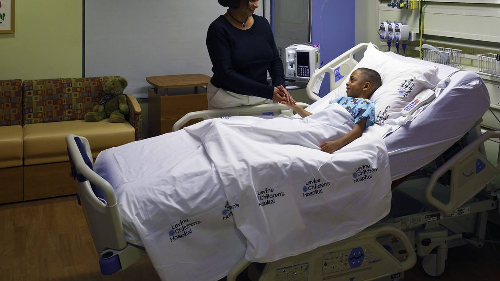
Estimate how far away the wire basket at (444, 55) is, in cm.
407.8
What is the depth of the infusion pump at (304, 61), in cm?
481.6
